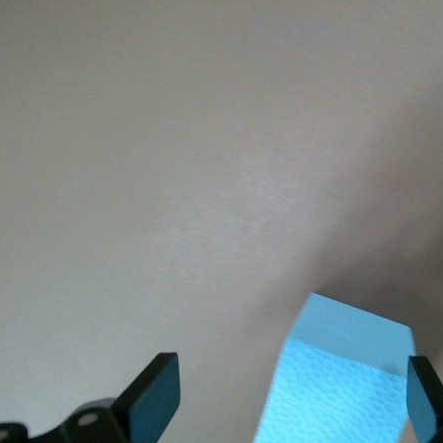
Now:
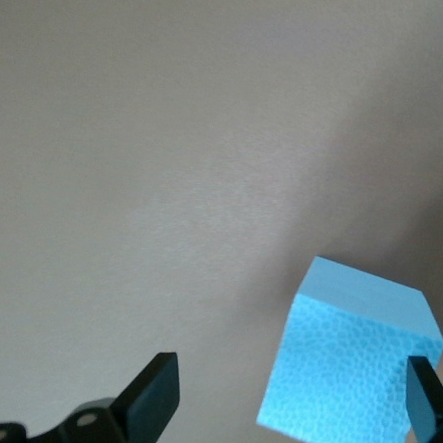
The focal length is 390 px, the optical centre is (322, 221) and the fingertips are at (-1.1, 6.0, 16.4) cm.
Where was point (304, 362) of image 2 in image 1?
[294, 397]
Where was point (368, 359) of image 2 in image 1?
[351, 397]
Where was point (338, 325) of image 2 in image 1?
[324, 366]
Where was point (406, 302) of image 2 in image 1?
[390, 340]
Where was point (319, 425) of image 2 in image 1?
out of view
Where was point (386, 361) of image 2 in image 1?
[367, 399]
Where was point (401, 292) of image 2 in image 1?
[387, 329]
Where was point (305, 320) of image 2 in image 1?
[295, 361]
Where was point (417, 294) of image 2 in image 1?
[403, 330]
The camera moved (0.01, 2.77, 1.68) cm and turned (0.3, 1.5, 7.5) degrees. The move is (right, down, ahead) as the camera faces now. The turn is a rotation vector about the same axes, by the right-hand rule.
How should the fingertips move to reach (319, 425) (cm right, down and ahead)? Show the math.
Match in image 1: out of view, so can't triangulate
Depth by eye ~ 15.2 cm
Right of the camera = (x - centre x) * depth / focal length = (319 - 322) * 15.2 / 390 = -0.1 cm
Down from the camera = (y - centre y) * depth / focal length = (425 - 221) * 15.2 / 390 = 8.0 cm
From the fingertips = (right, down, depth) - fingertips = (-0.1, 8.0, 15.2) - (-1.1, 6.0, 16.4) = (1.0, 2.0, -1.2) cm
Would closing now pinch that exact spot? no
